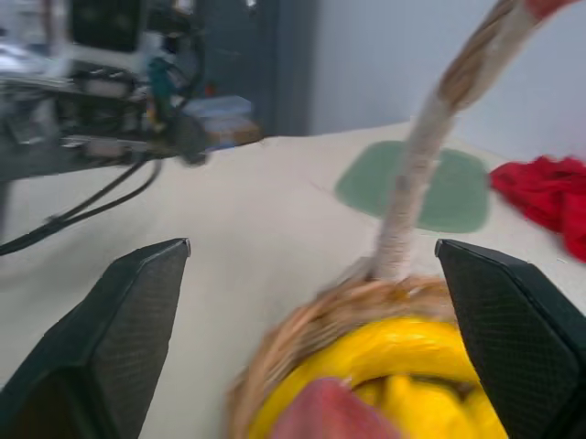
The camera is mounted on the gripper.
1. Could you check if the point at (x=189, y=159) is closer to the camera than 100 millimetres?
no
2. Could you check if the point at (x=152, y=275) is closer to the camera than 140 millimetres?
yes
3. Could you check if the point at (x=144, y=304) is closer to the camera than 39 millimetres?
no
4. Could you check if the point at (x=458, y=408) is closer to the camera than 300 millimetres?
yes
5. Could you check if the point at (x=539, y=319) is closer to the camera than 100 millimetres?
yes
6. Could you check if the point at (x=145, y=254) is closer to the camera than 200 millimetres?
yes
